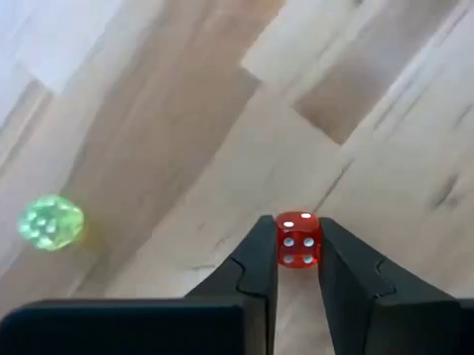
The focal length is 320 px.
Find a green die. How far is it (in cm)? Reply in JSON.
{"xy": [50, 222], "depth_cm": 11.5}
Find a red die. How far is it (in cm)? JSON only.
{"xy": [296, 240], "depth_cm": 9.5}
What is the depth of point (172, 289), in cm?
11.8
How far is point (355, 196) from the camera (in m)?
0.111
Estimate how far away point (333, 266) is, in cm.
7.9
